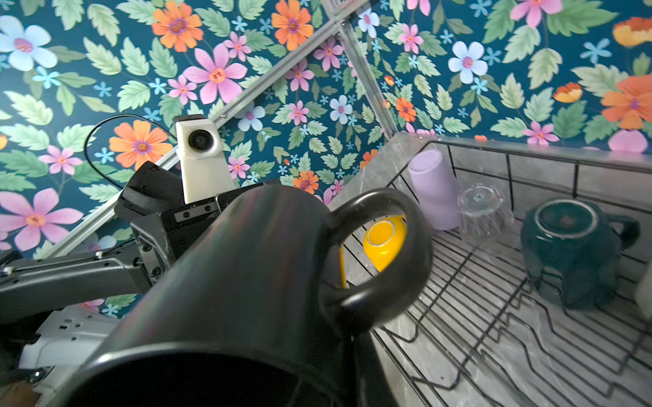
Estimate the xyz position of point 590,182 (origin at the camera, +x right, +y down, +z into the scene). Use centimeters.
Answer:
(40.9, -2.1, 37.5)

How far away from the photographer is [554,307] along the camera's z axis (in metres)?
0.299

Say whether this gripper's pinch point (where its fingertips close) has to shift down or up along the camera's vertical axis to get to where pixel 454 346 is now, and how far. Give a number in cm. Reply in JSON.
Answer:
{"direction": "down", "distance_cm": 15.4}

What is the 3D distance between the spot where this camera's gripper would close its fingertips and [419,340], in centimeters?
33.5

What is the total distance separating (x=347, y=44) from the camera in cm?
72.3

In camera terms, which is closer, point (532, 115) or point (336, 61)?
point (532, 115)

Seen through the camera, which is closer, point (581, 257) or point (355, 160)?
point (581, 257)

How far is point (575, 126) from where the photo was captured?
1.400 feet

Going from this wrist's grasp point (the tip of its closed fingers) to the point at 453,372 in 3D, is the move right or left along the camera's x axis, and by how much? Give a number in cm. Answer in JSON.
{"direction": "right", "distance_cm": 15.3}

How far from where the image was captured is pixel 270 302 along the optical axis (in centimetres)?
6.1

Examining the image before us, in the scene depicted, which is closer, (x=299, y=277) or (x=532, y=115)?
(x=299, y=277)

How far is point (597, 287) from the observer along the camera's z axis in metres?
0.240

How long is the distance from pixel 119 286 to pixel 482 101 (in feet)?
2.422

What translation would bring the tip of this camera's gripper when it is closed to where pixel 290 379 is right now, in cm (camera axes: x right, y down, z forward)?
(-2.1, 2.3, 0.3)

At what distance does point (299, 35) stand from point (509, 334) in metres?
0.800

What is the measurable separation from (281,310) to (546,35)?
0.549m

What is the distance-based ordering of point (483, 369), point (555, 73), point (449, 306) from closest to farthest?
1. point (483, 369)
2. point (449, 306)
3. point (555, 73)

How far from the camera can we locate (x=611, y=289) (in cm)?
24.6

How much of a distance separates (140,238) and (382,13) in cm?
66.8

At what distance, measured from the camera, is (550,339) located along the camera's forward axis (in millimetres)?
282

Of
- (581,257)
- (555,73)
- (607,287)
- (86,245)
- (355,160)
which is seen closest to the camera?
(581,257)

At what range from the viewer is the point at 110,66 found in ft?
1.683

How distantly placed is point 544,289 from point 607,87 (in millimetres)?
332

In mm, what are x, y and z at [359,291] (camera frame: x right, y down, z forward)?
(5, 27, 69)

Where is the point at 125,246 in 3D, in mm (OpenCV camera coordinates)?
(-299, 65, 315)

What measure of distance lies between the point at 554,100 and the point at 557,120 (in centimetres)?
4.1

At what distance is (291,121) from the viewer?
0.730 m
